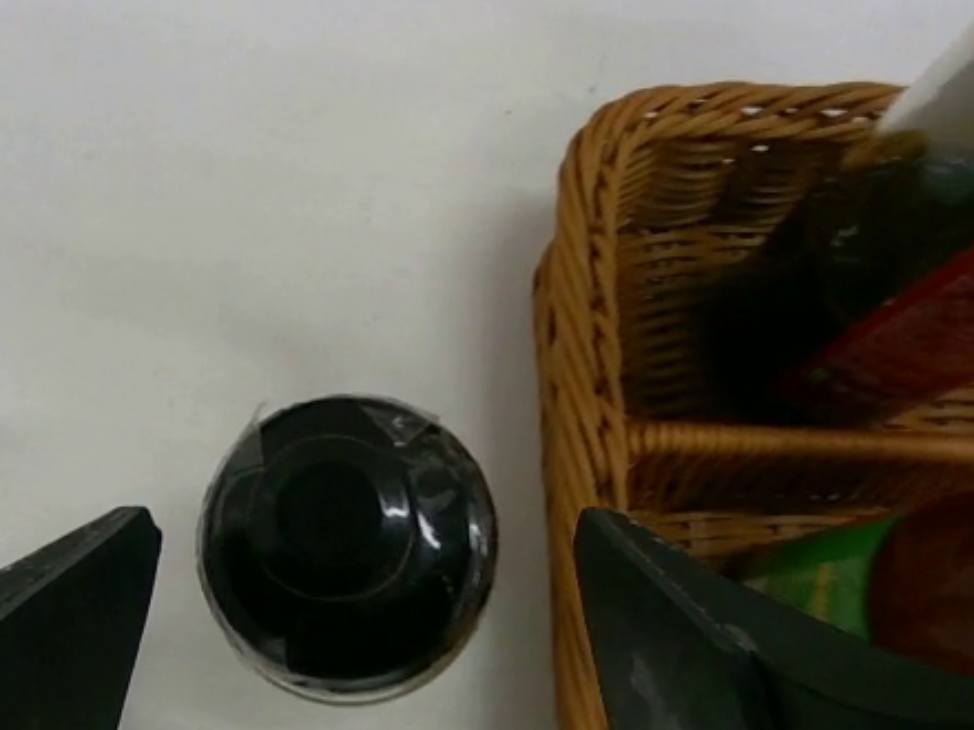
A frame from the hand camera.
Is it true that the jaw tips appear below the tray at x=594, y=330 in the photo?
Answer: yes
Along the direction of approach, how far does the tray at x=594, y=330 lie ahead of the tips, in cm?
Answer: around 8 cm
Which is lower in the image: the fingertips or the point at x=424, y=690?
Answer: the point at x=424, y=690
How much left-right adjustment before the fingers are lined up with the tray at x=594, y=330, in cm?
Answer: 6 cm right
